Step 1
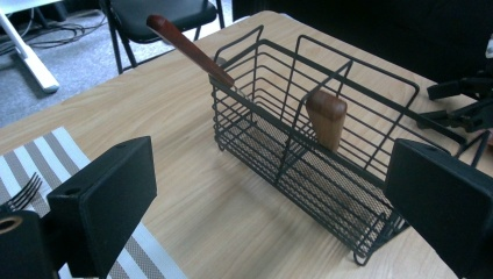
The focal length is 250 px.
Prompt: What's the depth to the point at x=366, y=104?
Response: 40.3 centimetres

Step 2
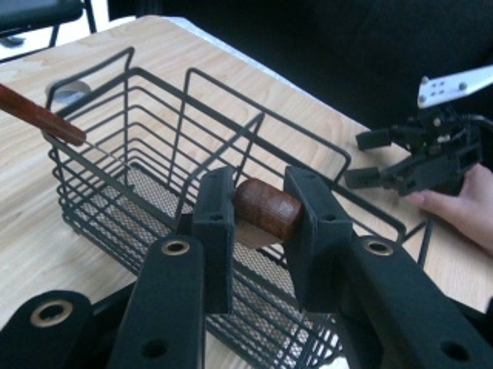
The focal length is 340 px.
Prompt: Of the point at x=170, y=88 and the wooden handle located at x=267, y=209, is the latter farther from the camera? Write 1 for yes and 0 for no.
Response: 0

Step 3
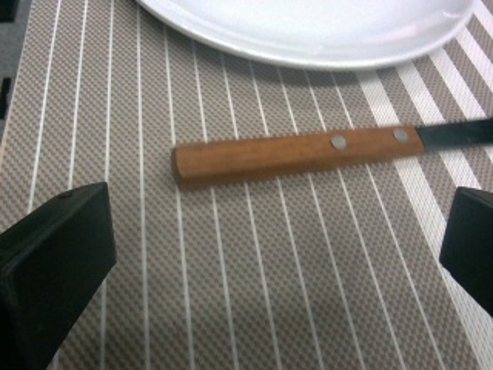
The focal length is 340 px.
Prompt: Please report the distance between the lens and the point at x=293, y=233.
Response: 12.1 centimetres

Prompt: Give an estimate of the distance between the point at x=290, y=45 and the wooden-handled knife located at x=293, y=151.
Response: 6.1 centimetres

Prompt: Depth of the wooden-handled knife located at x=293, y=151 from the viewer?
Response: 12.4 centimetres

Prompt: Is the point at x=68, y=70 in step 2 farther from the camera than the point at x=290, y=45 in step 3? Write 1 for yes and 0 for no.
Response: 1

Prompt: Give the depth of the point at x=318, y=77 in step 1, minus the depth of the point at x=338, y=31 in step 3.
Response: 26.5 centimetres

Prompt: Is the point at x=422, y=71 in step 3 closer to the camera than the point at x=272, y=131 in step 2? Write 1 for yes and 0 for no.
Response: 1

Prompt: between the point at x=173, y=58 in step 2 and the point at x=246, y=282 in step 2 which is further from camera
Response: the point at x=173, y=58 in step 2

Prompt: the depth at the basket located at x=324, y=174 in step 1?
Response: 30.8 centimetres

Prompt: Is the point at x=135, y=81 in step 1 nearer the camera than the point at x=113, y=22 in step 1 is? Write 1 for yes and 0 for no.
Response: 1

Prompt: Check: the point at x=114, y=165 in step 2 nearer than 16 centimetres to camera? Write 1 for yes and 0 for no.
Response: 0

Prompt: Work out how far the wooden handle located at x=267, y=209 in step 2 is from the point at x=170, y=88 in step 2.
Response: 16.0 centimetres

